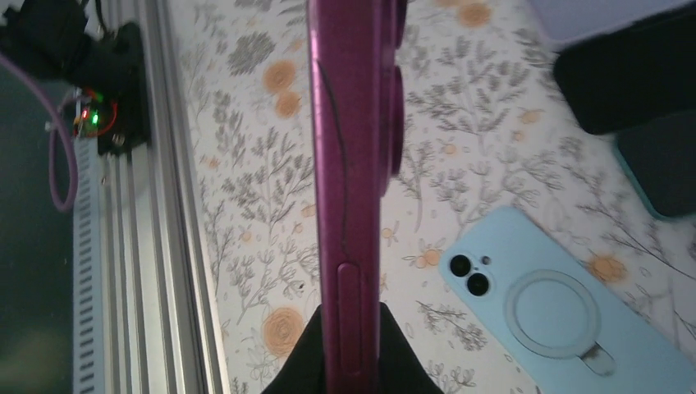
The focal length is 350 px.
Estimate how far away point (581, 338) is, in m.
0.224
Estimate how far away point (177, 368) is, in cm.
31.8
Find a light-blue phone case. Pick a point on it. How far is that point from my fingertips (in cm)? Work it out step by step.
Where the fingertips would meet: at (356, 325), depth ≈ 9.5 cm
Light-blue phone case: at (588, 349), depth ≈ 22.2 cm
Forward = object depth − fingertip depth = 22.2 − 9.5 = 12.7 cm
Right of the fingertips ≈ 15.0 cm
Down from the fingertips ≈ 6.1 cm
Straight-line distance = √(forward² + right² + down²) = √(12.7² + 15.0² + 6.1²) = 20.6 cm
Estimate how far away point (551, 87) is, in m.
0.289
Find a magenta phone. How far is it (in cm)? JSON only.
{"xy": [356, 28], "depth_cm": 4.3}
